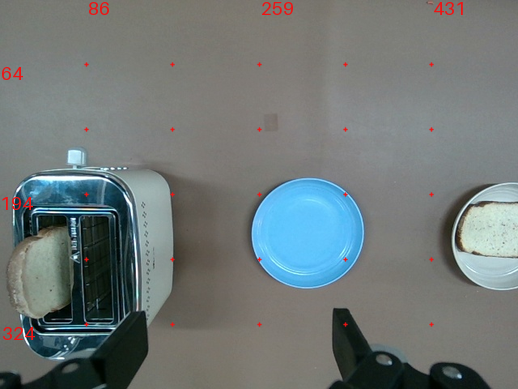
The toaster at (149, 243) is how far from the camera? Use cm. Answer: 43.5 centimeters
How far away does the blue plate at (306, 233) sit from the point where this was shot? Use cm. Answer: 57.0 centimeters
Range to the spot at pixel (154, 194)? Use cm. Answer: 46.4 centimeters
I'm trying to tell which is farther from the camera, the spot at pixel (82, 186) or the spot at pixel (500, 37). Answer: The spot at pixel (500, 37)
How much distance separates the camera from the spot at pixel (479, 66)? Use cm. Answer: 54.9 centimeters
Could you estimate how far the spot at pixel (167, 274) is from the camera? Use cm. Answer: 52.7 centimeters
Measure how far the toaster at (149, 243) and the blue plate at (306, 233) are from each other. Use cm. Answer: 27.3 centimeters
